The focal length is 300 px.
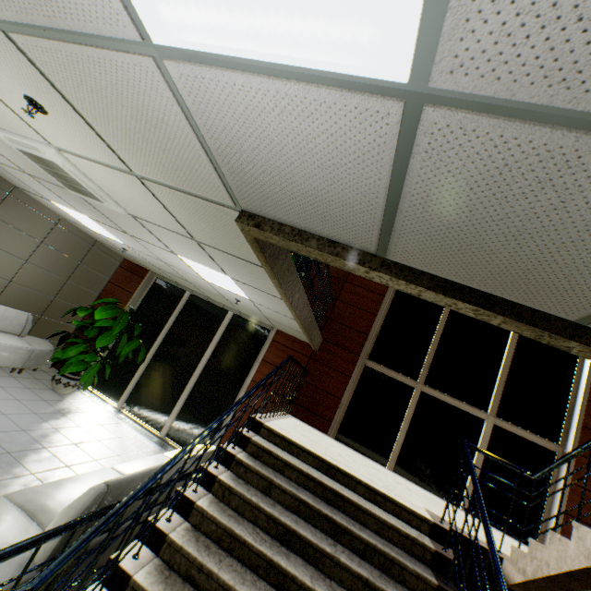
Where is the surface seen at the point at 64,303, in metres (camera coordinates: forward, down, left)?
(7.34, 0.20, 5.75)

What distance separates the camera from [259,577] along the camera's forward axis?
8.14 feet

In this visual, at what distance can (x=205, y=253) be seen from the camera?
359cm

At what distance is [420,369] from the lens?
6.30 metres

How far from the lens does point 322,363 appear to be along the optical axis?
651 cm

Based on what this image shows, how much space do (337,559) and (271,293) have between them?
2.79m

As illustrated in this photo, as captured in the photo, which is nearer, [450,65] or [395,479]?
[450,65]

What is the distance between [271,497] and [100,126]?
3.64m

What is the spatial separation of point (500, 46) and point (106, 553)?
4.04 m

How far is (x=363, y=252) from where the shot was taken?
1790 mm

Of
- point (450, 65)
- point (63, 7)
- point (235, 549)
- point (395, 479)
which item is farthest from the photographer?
point (395, 479)

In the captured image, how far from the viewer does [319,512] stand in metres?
3.05

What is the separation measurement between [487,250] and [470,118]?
0.64 m

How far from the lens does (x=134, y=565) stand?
7.30ft

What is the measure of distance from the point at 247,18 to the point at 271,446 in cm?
397

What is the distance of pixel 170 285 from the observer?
8070 mm

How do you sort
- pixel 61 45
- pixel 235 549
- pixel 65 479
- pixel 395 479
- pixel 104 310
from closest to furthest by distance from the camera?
1. pixel 61 45
2. pixel 235 549
3. pixel 65 479
4. pixel 395 479
5. pixel 104 310

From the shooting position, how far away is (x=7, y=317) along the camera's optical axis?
243 inches

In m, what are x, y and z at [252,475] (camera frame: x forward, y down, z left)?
(3.30, 2.00, 0.48)

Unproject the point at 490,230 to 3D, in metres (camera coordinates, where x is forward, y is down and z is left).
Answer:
(1.16, -0.26, -0.77)

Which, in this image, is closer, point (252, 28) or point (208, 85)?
point (252, 28)

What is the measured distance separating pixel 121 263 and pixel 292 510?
7869 millimetres

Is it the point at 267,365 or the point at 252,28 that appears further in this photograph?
the point at 267,365
